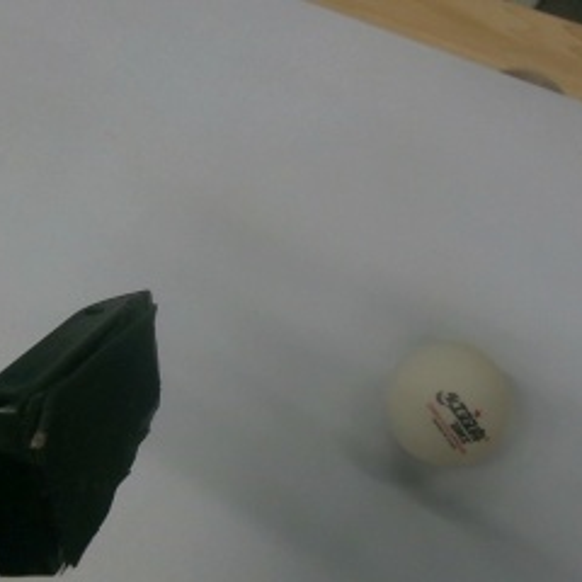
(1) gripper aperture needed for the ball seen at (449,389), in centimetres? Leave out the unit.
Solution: 3.6
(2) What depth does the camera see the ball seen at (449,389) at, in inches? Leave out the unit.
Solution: 6.2
